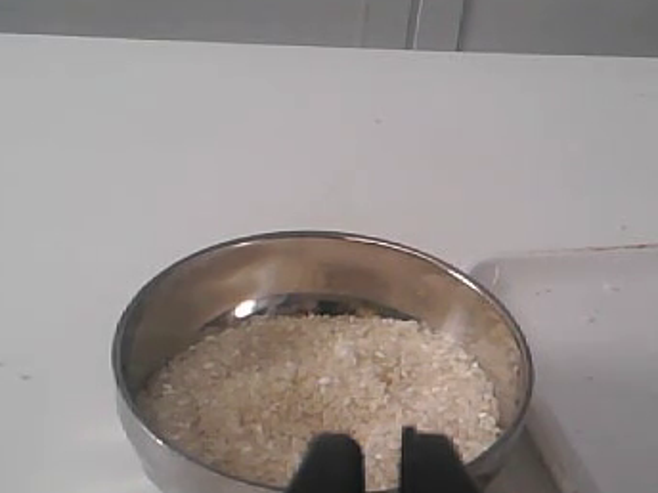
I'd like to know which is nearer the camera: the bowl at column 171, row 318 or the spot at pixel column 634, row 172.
bowl at column 171, row 318
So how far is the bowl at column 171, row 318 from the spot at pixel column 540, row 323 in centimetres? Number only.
19.2
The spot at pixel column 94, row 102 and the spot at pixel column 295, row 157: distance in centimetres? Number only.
15.0
